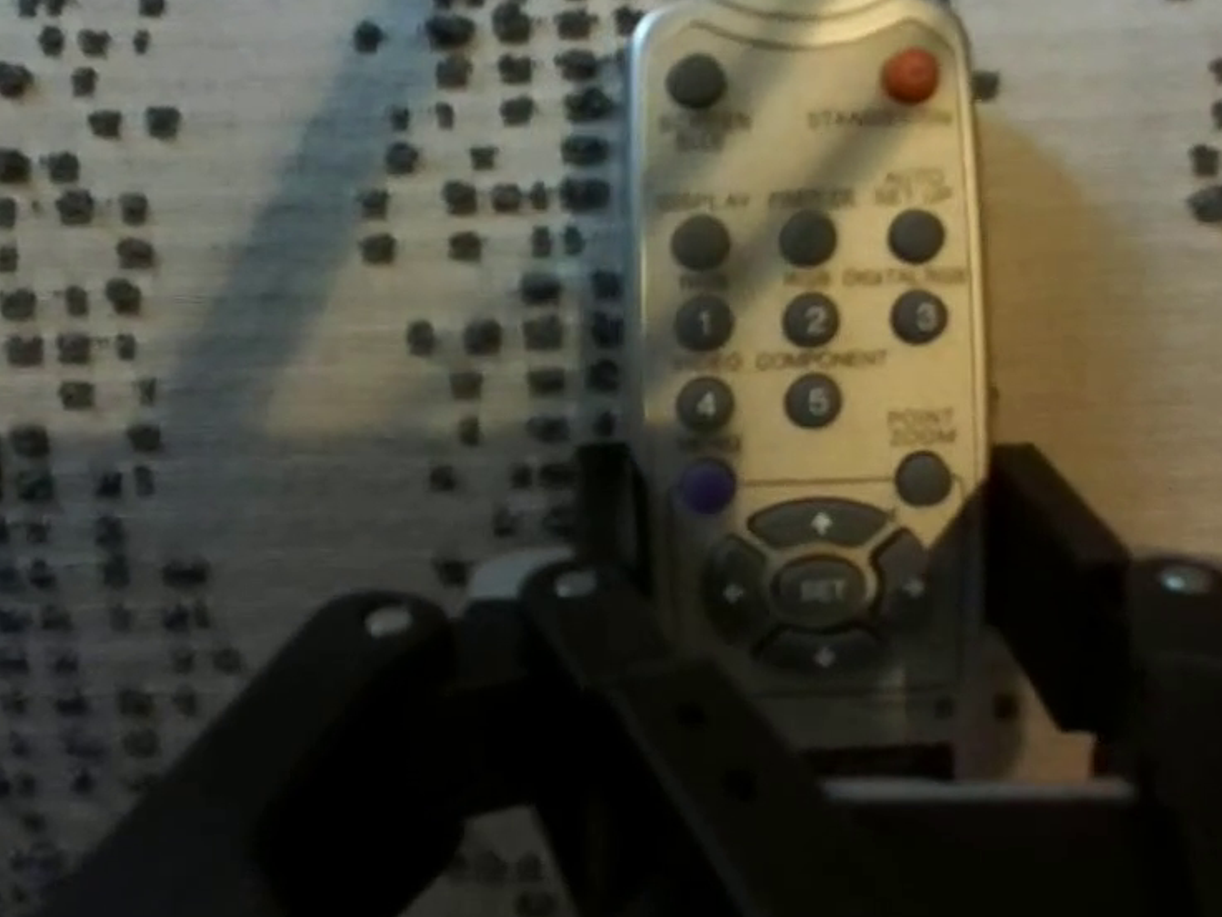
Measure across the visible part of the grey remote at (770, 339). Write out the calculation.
Physical span ≈ 4.5 cm
Edge pixels: (629, 339), (984, 339)
Span in pixels = 984 - 629 = 355 px
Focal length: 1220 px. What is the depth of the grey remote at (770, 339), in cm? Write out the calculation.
Distance = focal length * physical span / span in pixels = 1220 * 4.5 / 355 = 15.5 cm
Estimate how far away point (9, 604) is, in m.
0.185
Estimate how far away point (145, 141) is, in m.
0.180
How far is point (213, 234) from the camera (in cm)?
17.7
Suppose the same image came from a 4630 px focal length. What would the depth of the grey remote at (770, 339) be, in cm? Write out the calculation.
Distance = focal length * physical span / span in pixels = 4630 * 4.5 / 355 = 58.7 cm
